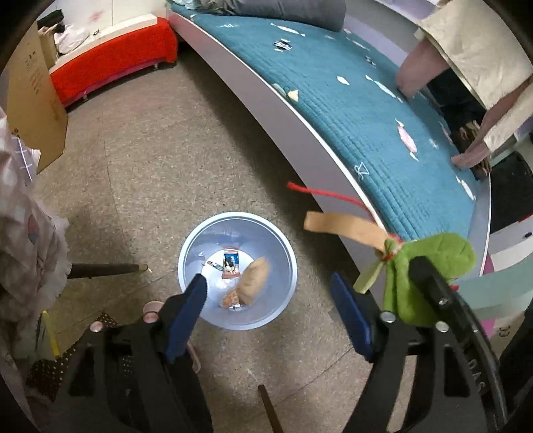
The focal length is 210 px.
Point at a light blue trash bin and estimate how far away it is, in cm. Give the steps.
Position in the image: (286, 266)
Endpoints: (201, 222), (275, 318)
Size in the image = sqrt((275 - 201)^2 + (318 - 222)^2) = 121 px
True size ≈ 24.7 cm
Depth = focal length * true size / size in the image = 210 * 24.7 / 121 = 42.9 cm
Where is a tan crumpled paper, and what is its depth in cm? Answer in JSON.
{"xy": [255, 278], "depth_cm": 58.4}
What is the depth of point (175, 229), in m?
0.645
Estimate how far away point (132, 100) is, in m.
0.778
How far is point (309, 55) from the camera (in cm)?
50.7
